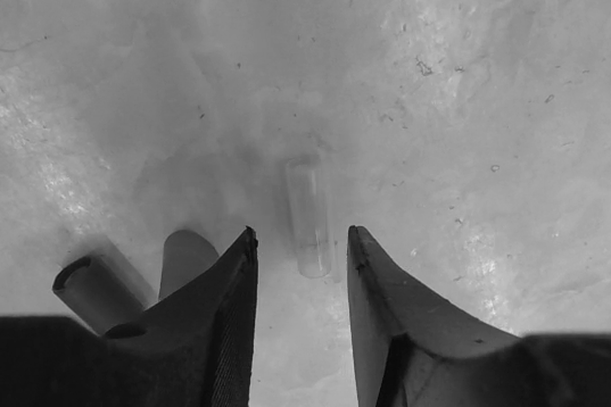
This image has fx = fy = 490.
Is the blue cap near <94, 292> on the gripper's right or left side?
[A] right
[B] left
B
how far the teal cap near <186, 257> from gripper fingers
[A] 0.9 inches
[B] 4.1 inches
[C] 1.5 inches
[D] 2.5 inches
C
